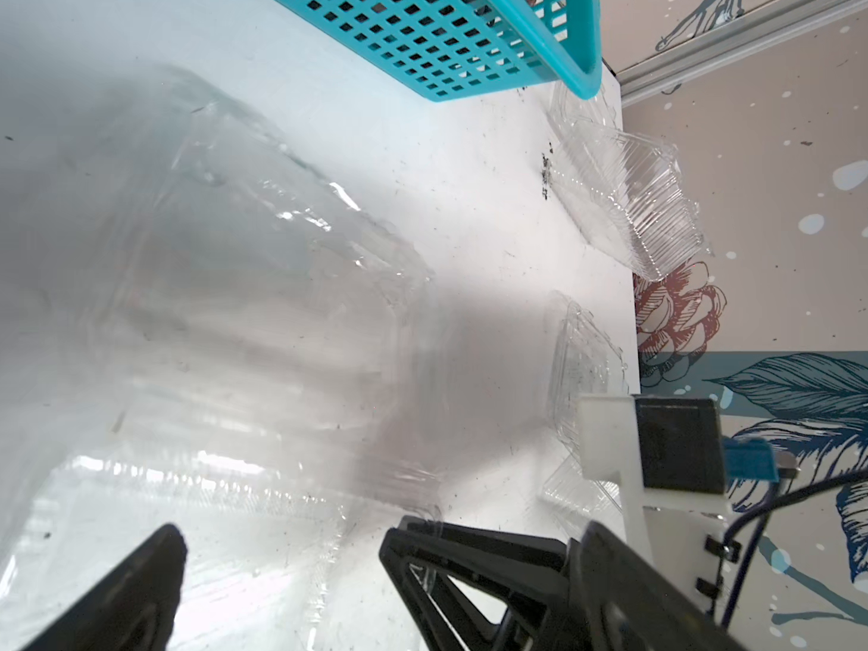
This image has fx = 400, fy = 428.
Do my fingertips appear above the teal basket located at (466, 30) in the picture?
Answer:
no
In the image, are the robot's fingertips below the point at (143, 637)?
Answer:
no
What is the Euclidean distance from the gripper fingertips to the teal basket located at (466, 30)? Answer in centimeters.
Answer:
22.5 cm
